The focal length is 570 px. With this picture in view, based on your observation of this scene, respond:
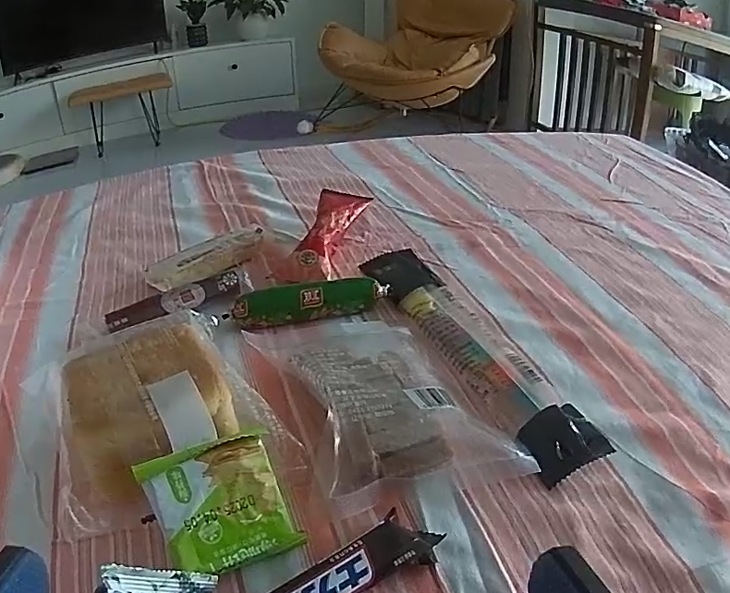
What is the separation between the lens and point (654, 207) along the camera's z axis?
23.08 inches

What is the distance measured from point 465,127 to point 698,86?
3.596 ft

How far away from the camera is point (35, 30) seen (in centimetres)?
230.4

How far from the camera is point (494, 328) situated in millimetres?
371

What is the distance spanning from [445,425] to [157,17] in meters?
2.915

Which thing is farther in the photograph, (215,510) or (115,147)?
(115,147)

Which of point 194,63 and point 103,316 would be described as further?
point 194,63

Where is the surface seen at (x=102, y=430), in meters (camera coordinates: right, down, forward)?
(-0.110, 0.055, 0.217)

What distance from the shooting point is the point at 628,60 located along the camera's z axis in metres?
1.947

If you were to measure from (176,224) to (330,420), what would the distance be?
0.315 m

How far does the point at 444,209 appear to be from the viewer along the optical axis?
21.03 inches

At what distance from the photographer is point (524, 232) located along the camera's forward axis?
1.636ft

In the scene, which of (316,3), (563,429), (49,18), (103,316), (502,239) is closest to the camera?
(563,429)

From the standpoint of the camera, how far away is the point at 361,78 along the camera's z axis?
6.760 feet

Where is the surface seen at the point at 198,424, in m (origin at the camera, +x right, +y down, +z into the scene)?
(-0.069, 0.053, 0.226)

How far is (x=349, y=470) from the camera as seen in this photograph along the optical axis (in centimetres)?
24.4

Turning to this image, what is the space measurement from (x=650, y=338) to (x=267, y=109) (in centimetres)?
274.7

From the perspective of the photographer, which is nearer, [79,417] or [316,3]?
[79,417]

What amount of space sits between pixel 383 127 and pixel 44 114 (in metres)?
1.634

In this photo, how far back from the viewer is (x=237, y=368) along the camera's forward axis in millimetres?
328

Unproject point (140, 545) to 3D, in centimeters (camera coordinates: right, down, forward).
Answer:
(-9.8, 10.9, 21.9)

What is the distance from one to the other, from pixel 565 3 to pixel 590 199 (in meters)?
2.078

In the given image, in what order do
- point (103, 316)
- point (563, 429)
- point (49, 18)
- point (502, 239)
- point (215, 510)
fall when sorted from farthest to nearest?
point (49, 18)
point (502, 239)
point (103, 316)
point (563, 429)
point (215, 510)
